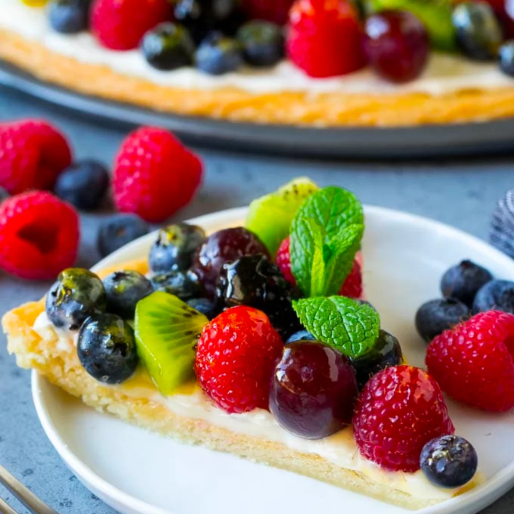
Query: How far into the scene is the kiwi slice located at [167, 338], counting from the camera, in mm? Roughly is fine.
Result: That's 338 mm.
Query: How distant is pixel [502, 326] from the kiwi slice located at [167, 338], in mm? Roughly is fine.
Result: Estimated: 82 mm.
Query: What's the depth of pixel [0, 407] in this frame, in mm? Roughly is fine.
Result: Approximately 372 mm.
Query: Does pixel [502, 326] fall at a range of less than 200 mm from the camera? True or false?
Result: False.
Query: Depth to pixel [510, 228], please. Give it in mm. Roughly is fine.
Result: It's roughly 387 mm from the lens.
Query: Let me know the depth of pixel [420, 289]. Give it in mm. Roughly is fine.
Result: It's 383 mm away.
